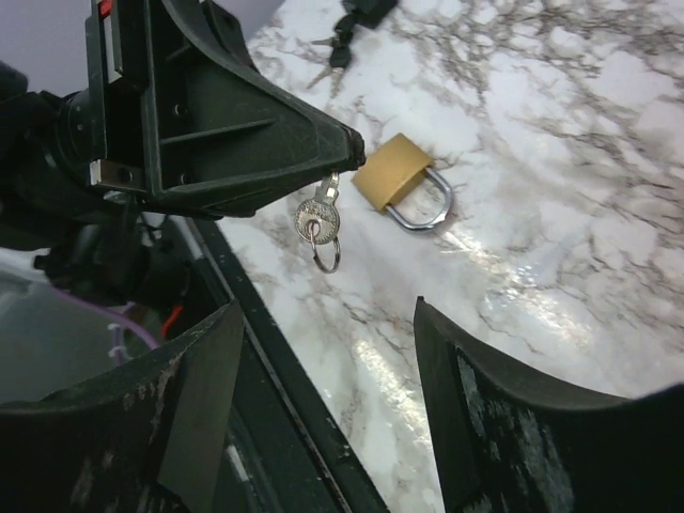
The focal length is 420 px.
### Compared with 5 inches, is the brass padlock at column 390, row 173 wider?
no

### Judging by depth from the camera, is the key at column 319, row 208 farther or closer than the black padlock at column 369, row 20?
closer

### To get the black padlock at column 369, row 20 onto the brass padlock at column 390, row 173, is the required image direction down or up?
down

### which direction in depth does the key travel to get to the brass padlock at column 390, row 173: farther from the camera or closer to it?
farther

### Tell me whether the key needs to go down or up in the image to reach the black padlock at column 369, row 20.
up

